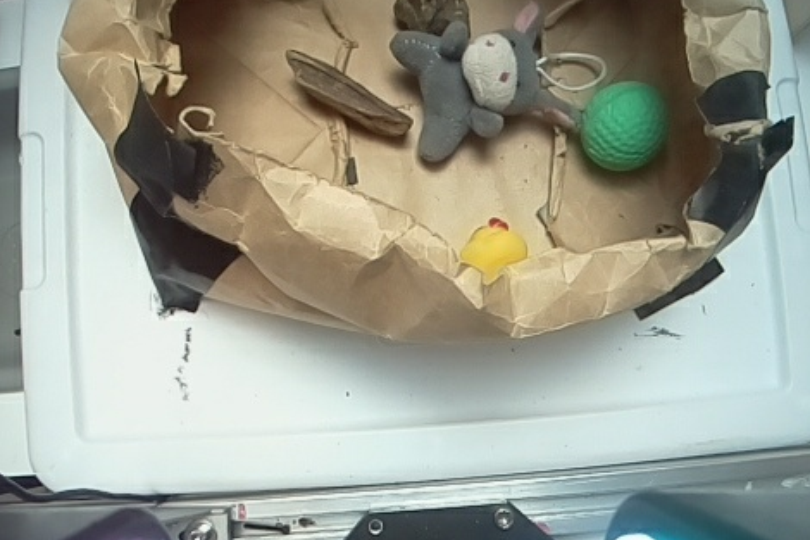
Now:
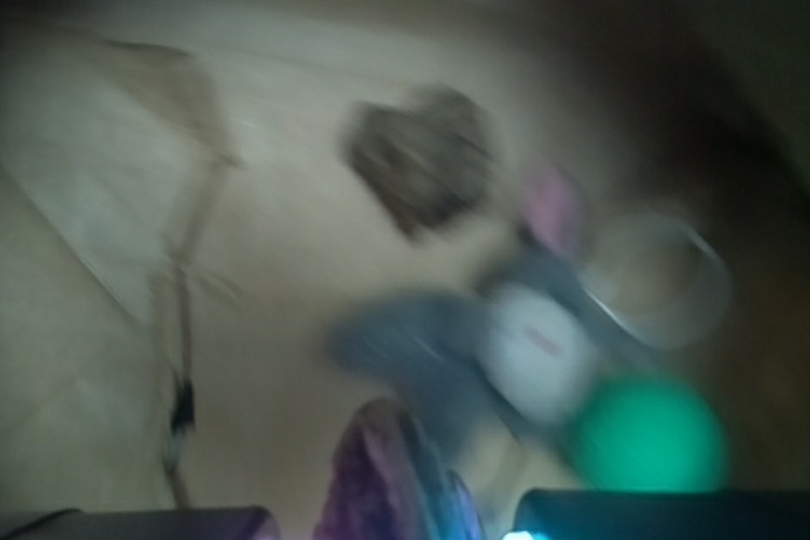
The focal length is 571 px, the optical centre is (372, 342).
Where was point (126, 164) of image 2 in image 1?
[301, 53]
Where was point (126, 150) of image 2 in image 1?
[301, 46]
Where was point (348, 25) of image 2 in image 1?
out of view
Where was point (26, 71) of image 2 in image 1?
[250, 20]
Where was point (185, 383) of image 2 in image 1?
[345, 157]
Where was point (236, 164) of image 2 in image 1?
[354, 41]
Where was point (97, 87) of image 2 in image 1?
[284, 20]
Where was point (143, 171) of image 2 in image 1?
[310, 54]
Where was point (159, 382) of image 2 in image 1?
[331, 159]
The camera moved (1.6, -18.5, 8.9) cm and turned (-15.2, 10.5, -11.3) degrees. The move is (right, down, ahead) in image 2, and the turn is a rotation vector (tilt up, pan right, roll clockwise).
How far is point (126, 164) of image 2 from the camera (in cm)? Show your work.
Same point in image 1: (301, 53)
Lens distortion: small
Corrected for the turn = (301, 53) rotated by (15.2, -10.5, 11.3) degrees = (256, -212)
Disparity in y = -212 - 164 = -376 px
Pixels from centre = -212 - 342 = -554 px
Depth = (focal length * move down - pixels from centre * move ahead) / disparity = (571 * (-18.5) - (-554) * 8.9) / (-376) = (-10563.5 - (-4930.6)) / (-376) = -5632.9 / (-376) = 15.0 cm
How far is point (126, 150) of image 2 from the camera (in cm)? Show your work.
Same point in image 1: (301, 46)
Lens distortion: small
Corrected for the turn = (301, 46) rotated by (15.2, -10.5, 11.3) degrees = (257, -222)
Disparity in y = -222 - 150 = -372 px
Pixels from centre = -222 - 342 = -564 px
Depth = (focal length * move down - pixels from centre * move ahead) / disparity = (571 * (-18.5) - (-564) * 8.9) / (-372) = (-10563.5 - (-5019.6)) / (-372) = -5543.9 / (-372) = 14.9 cm
